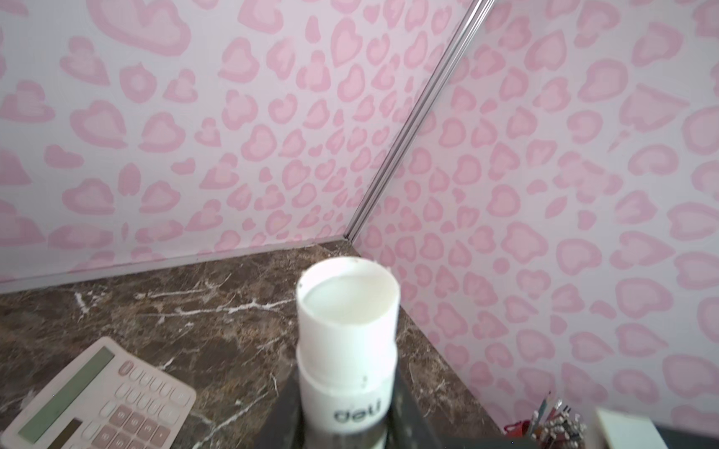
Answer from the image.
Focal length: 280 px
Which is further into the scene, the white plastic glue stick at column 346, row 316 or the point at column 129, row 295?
The point at column 129, row 295.
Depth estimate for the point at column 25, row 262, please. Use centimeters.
38.5 cm.
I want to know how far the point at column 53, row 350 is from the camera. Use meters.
0.345 m.
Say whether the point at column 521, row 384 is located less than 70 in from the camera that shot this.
Yes.
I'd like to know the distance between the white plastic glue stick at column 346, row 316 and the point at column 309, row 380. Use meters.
0.019 m.
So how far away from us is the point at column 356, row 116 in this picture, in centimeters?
64.2 cm.
